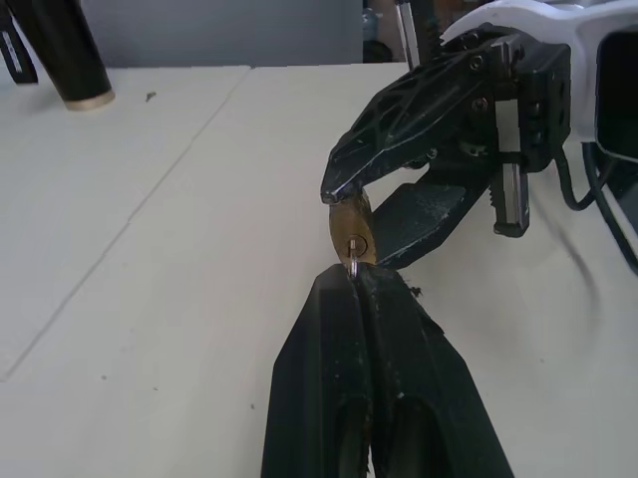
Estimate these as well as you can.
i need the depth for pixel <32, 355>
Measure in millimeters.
253 millimetres.
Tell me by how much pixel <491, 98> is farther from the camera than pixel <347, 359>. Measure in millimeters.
67 millimetres.
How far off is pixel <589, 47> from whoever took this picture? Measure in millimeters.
130 millimetres.
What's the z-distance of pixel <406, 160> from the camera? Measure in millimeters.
111 millimetres.
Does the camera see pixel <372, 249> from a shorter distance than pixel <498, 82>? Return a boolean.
True
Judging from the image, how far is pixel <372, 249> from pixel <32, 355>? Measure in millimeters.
262 millimetres.
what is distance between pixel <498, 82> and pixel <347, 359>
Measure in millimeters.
109 millimetres.
